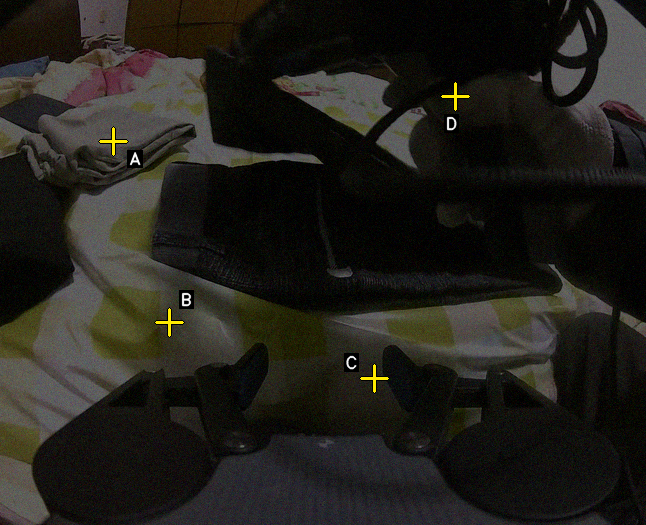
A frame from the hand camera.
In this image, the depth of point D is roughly 92 millimeters.
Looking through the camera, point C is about 182 millimeters away.
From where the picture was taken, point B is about 170 millimeters away.
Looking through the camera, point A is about 253 millimeters away.
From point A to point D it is 342 millimeters.
